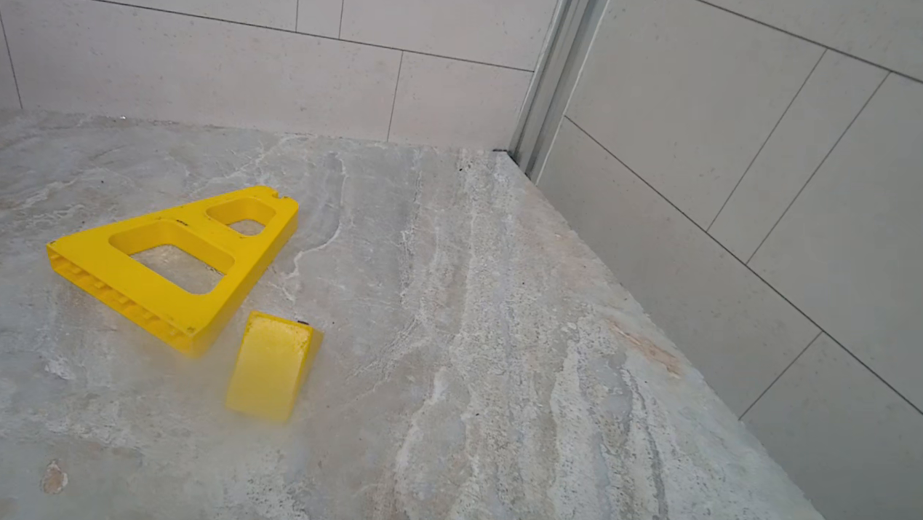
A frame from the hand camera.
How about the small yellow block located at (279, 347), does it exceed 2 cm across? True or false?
True.

